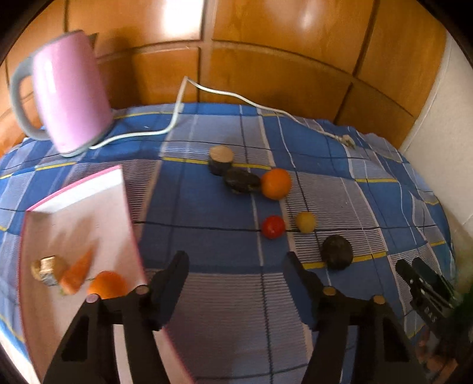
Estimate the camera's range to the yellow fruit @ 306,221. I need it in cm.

19.9 cm

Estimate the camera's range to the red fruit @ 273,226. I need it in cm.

18.9 cm

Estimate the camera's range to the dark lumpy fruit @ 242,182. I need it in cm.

20.7 cm

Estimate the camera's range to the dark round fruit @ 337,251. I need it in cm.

17.5 cm

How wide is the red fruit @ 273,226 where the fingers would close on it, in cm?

2.7 cm

